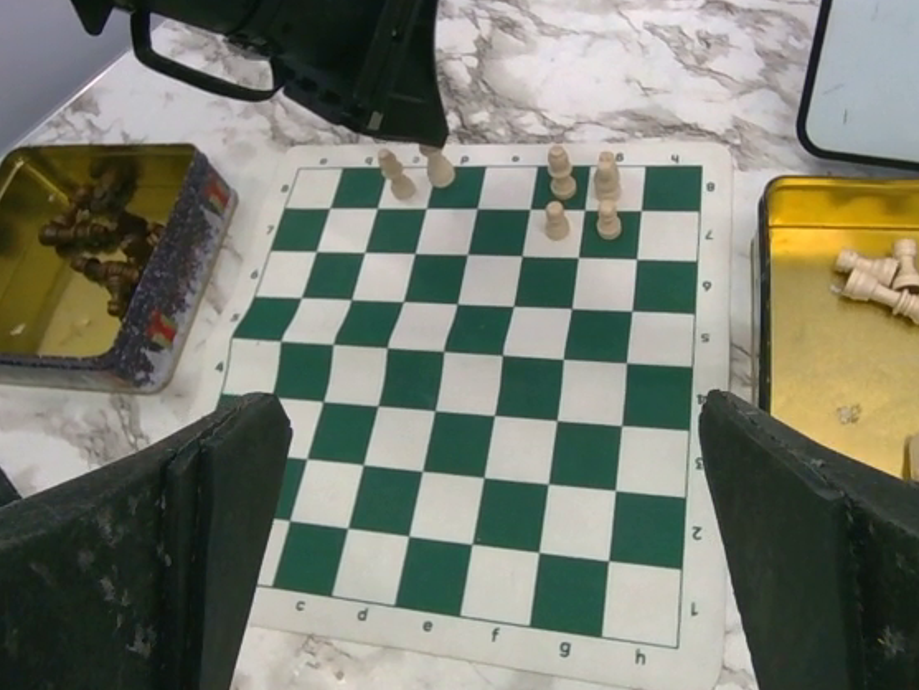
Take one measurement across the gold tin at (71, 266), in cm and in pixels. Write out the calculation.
Real size ≈ 18.2 cm
Opposite edges: (27, 383), (118, 146)
Size in pixels = √((118 − 27)² + (383 − 146)²) = 254 px
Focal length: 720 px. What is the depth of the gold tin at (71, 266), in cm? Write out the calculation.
Depth = focal length × real size / size in pixels = 720 × 18.2 / 254 = 51.6 cm
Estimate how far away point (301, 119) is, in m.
0.57
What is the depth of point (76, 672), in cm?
7.9
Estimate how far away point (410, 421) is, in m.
0.43
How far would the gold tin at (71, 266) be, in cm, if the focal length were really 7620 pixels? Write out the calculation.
Depth = focal length × real size / size in pixels = 7620 × 18.2 / 254 = 546.0 cm
